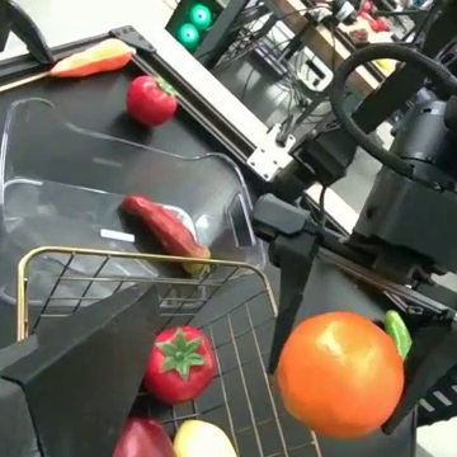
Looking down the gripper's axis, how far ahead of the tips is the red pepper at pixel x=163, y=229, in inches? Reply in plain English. Depth-wise, along the approach, the red pepper at pixel x=163, y=229 lies in front of the fingers by 14.3 inches.
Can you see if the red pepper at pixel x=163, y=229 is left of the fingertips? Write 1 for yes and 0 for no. 1
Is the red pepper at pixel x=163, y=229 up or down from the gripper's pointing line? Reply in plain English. For pointing at the red pepper at pixel x=163, y=229, the required vertical shift in the gripper's own frame is down.
